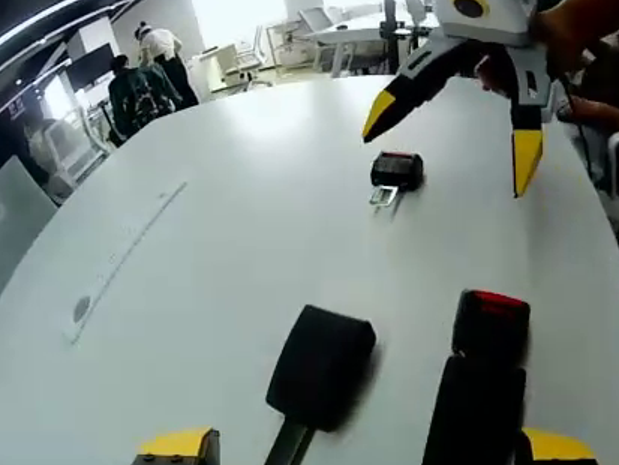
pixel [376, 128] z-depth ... 10 inches
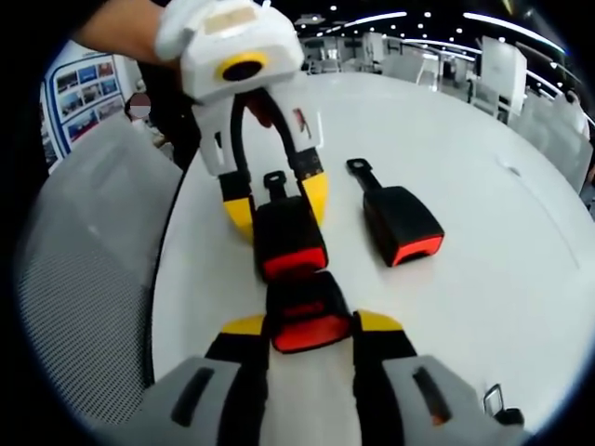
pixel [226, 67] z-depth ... 3 inches
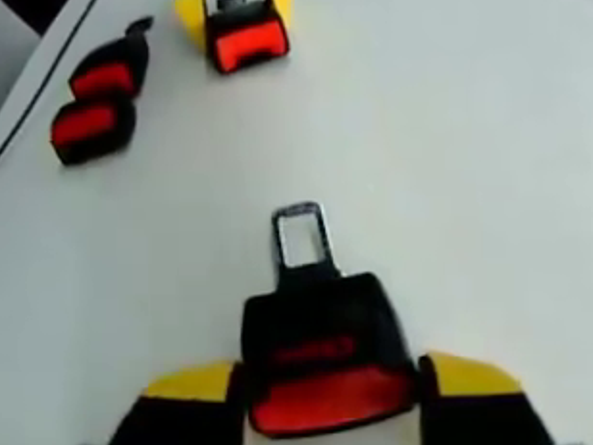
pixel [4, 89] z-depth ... 14 inches
